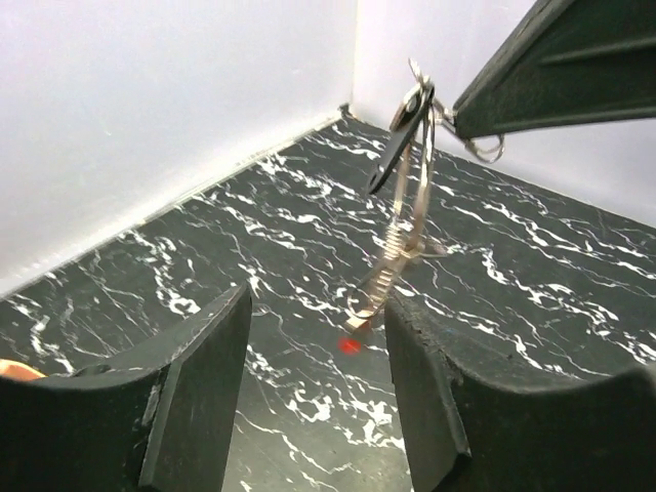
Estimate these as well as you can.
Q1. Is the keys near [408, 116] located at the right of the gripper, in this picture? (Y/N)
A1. Y

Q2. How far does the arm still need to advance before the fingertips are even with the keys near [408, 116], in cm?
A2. 6.3

